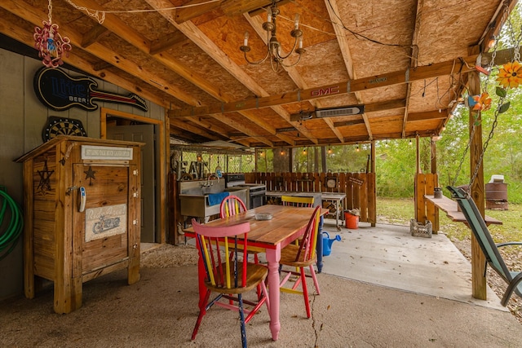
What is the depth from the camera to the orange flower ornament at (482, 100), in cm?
231.4
